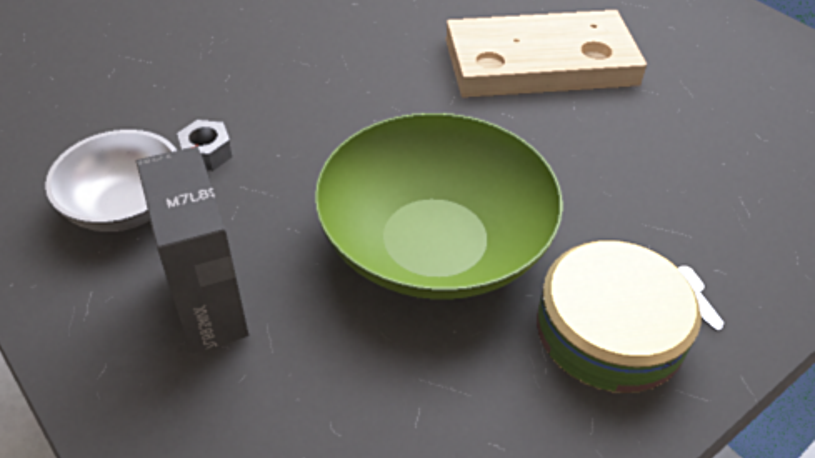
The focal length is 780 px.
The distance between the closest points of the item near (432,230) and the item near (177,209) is 5.6 cm.
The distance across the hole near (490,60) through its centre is 2.3 cm.
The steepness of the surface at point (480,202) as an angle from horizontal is 28°.
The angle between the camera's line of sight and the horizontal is 48°.
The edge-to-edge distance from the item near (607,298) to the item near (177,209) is 16.5 cm.
